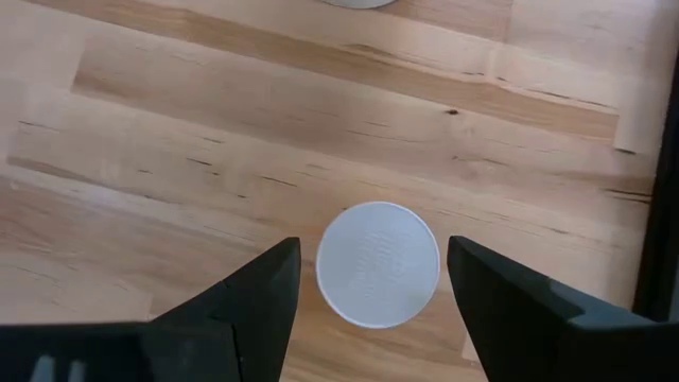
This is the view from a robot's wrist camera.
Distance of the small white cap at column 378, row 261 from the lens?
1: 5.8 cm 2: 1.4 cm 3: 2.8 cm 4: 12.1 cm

4

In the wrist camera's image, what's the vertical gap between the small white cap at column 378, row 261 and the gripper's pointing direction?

down: 1.0 cm

